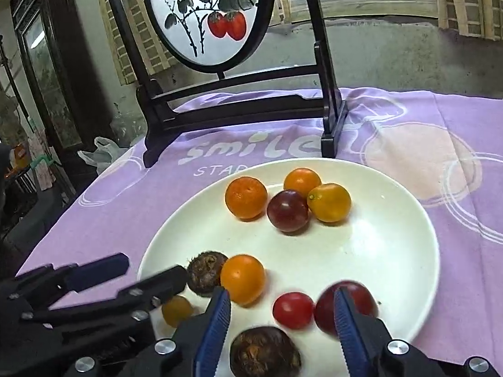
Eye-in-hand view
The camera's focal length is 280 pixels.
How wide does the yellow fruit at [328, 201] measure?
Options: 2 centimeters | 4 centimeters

4 centimeters

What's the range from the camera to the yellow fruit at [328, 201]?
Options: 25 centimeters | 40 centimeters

25 centimeters

